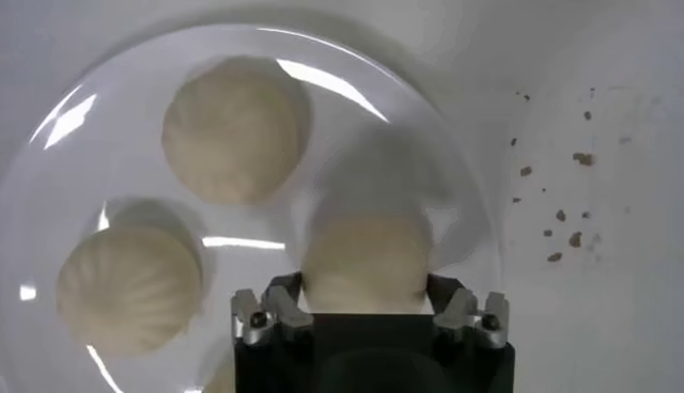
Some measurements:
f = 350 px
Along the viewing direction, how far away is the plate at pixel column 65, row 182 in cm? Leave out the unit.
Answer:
22.0
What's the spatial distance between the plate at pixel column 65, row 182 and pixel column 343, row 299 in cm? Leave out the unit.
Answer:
19.0
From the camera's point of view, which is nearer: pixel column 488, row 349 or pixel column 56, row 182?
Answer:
pixel column 488, row 349
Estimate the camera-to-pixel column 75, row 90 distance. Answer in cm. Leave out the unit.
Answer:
20.8
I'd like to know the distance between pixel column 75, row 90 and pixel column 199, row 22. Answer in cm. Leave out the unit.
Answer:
8.6
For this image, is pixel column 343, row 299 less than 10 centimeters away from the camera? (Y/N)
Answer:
N
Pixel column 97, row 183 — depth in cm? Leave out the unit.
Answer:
22.5
